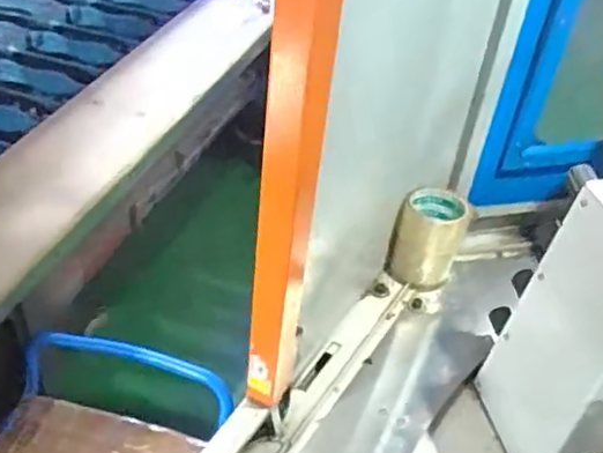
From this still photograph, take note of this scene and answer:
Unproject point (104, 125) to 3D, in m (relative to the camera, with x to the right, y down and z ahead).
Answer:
(-0.388, -0.199, 1.352)

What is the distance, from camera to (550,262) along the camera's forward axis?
2.506ft

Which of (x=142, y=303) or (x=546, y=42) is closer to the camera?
(x=546, y=42)

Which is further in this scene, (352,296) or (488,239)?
(488,239)

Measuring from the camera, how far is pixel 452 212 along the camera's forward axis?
1.048 meters

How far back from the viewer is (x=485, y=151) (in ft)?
3.491

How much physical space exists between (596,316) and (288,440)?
0.363m

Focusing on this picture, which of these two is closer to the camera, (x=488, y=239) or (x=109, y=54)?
(x=488, y=239)

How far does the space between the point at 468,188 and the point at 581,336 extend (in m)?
0.347

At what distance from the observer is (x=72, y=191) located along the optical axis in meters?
1.171

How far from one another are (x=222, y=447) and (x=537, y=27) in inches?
26.33

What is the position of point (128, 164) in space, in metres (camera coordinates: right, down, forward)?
(-0.320, -0.114, 1.269)

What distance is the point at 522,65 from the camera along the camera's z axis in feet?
3.268

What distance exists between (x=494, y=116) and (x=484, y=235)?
0.215 m

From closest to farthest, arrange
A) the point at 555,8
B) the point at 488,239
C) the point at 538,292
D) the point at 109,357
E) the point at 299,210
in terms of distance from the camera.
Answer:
the point at 299,210 < the point at 538,292 < the point at 555,8 < the point at 488,239 < the point at 109,357

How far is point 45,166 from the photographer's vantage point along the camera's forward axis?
1.199 metres

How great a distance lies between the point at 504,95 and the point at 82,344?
747 mm

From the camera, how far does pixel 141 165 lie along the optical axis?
4.362ft

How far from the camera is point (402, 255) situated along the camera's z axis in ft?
3.344

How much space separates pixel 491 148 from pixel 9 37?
1311 millimetres

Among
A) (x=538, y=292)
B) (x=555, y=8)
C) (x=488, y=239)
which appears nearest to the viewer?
(x=538, y=292)

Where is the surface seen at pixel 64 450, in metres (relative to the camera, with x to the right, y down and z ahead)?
(-0.383, 0.362, 1.062)

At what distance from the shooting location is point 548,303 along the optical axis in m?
0.789
